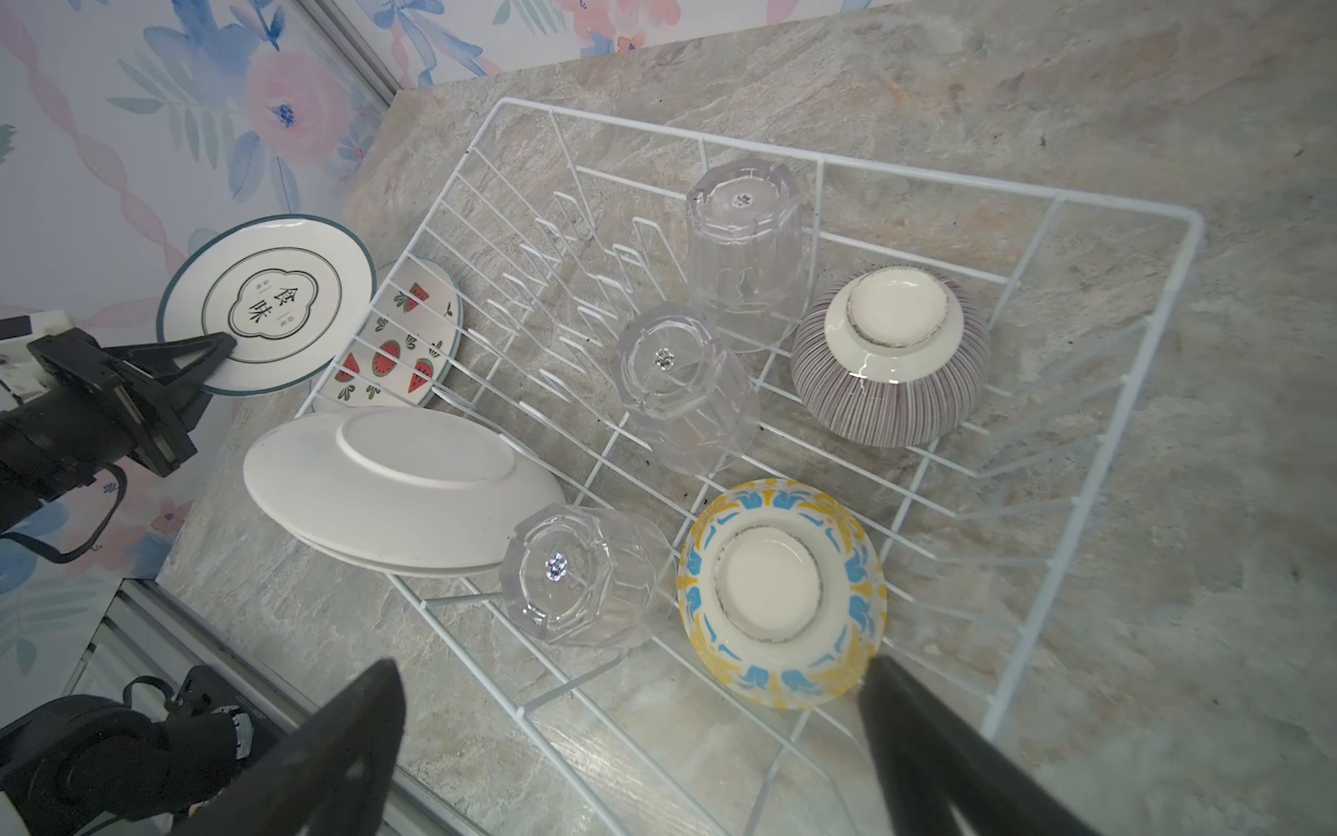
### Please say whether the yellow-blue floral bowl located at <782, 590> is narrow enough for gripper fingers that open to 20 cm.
yes

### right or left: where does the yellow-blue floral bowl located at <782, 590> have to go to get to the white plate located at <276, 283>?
left

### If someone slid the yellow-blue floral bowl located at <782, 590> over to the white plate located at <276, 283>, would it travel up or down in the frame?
up

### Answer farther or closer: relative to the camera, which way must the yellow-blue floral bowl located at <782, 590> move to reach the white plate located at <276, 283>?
farther

